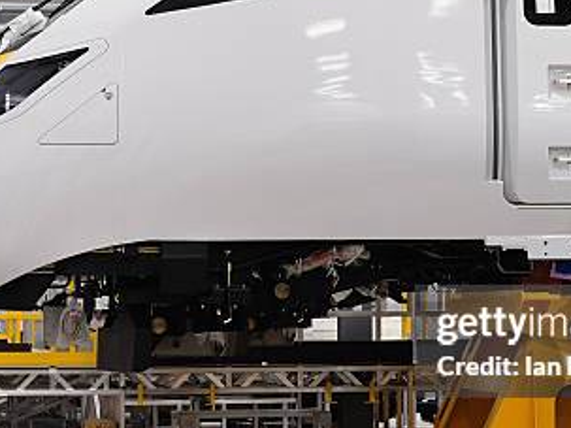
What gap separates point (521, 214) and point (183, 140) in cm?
176

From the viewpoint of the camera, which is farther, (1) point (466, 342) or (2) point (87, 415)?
(2) point (87, 415)

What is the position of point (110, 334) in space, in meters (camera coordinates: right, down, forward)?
(-1.08, 0.75, 10.72)

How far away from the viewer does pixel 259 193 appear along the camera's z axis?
8847 millimetres

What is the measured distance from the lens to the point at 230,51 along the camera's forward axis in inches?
349

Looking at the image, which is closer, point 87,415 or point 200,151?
point 200,151

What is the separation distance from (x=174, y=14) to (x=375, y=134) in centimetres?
123

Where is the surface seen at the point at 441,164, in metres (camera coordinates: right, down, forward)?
(0.79, -0.25, 8.78)

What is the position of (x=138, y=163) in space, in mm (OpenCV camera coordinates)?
(-757, -262, 8918)

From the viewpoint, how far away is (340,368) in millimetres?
14097

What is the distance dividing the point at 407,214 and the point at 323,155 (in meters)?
0.53

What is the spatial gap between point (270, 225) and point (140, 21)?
126 cm

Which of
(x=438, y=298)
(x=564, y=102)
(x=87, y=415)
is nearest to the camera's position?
(x=564, y=102)

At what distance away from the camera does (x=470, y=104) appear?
8760 millimetres

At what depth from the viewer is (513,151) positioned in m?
8.75

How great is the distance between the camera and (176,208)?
8.91 m

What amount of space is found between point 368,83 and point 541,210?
110 centimetres

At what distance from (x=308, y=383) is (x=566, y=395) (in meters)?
5.00

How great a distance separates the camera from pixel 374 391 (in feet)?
46.7

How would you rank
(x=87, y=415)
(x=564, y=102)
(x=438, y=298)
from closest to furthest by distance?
(x=564, y=102) → (x=438, y=298) → (x=87, y=415)

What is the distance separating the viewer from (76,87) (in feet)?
29.7

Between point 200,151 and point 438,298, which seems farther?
point 438,298

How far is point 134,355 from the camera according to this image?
10625mm
